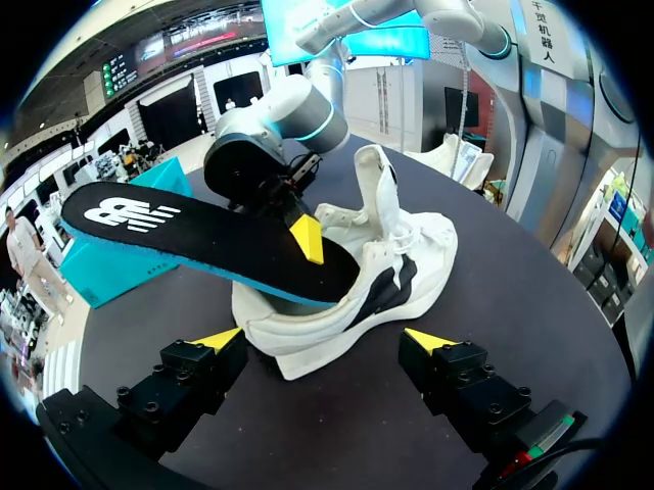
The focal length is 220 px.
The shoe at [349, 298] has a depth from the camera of 16cm.
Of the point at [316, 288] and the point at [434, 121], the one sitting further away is the point at [434, 121].
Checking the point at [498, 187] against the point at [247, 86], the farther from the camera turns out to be the point at [247, 86].
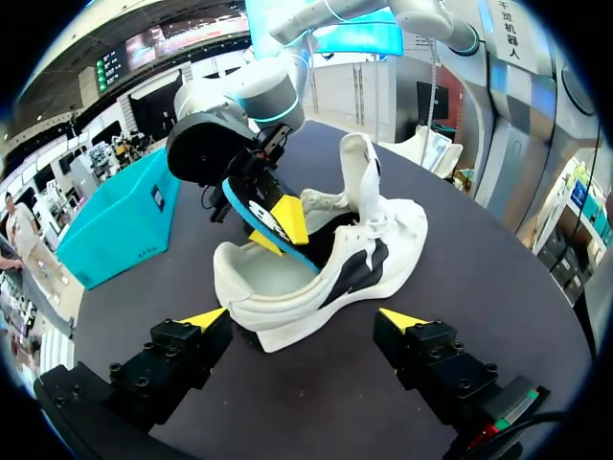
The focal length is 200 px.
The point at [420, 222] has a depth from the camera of 24cm.
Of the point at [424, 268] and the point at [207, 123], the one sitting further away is the point at [424, 268].
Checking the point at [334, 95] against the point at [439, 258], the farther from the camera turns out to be the point at [334, 95].
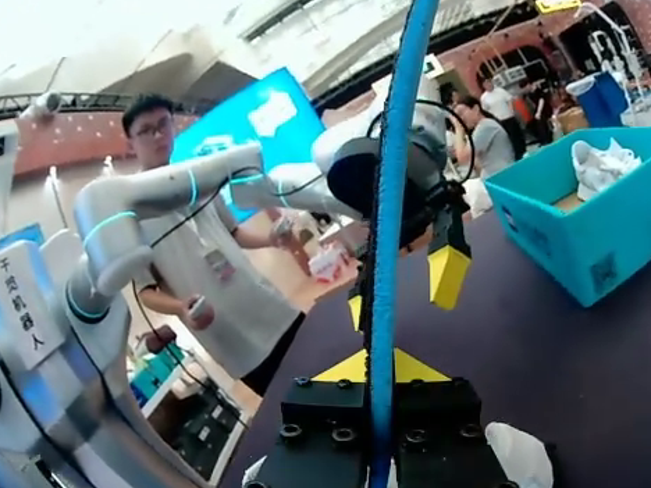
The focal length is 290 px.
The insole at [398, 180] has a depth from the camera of 7cm.
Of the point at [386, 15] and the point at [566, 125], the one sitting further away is the point at [386, 15].
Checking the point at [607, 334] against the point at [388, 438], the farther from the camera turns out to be the point at [607, 334].
